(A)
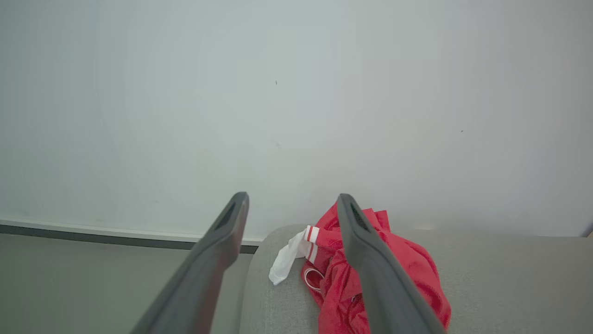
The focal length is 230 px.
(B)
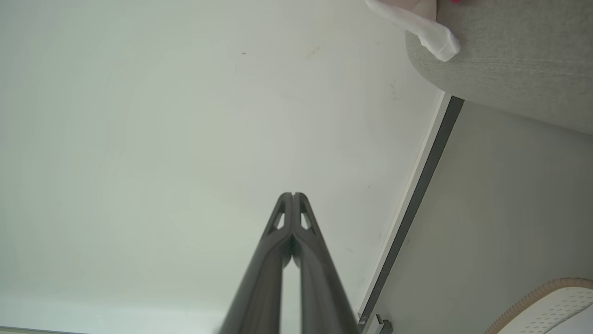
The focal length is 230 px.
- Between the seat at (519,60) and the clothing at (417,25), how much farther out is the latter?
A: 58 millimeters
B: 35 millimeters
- B
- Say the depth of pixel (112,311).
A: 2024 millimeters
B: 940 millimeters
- B
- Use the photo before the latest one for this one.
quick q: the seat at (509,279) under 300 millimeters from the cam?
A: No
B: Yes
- A
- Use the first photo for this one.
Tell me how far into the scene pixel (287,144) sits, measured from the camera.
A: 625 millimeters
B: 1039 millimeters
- A
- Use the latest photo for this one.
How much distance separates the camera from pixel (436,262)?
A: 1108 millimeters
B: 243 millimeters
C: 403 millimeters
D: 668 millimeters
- D
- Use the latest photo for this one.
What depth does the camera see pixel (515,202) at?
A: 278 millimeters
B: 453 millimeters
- B
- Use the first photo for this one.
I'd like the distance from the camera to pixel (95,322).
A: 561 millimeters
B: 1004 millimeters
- A
